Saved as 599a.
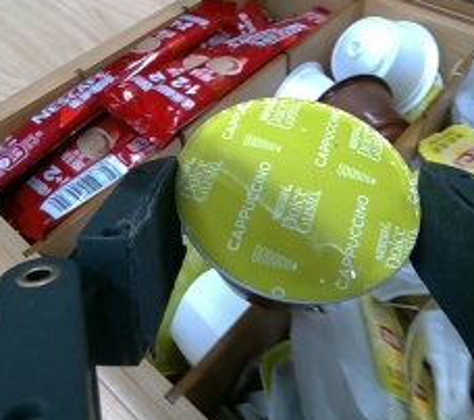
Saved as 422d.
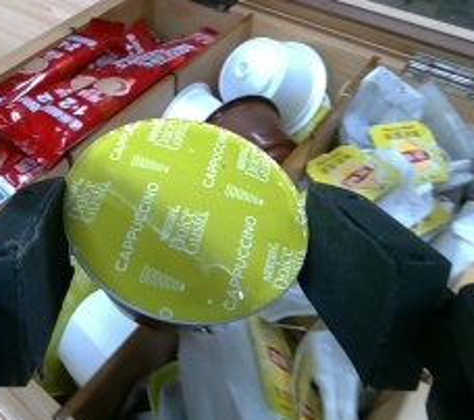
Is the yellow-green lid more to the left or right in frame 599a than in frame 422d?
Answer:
right
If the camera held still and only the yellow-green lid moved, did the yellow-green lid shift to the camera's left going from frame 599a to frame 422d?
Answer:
yes
